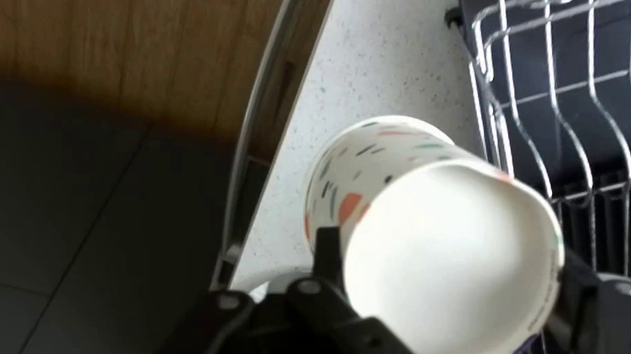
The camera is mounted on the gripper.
Query: Is the desk at (x=390, y=44) nearer the camera than the tilted coffee cup at (x=429, y=235), or is it the reverse? Format: JSON
Result: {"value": "tilted coffee cup"}
Query: Is the spot at (x=130, y=97) nearer the camera than the spot at (x=82, y=197), or is it the reverse? Format: JSON
Result: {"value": "spot at (x=82, y=197)"}
Query: Is the spot at (x=564, y=40) nearer the camera than the spot at (x=69, y=277), or is it the reverse? Format: JSON
Result: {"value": "spot at (x=564, y=40)"}
Query: Is the spot at (x=414, y=170) nearer the camera than the spot at (x=79, y=312), or is it the reverse? Format: JSON
Result: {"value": "spot at (x=414, y=170)"}
Query: Depth estimate for the spot at (x=157, y=294), please. (in metres) Format: JSON
Result: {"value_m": 1.018}
Query: Measure how far the desk at (x=390, y=44) and the tilted coffee cup at (x=429, y=235) are from each other. (in metres) Format: JSON
Result: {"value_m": 0.279}
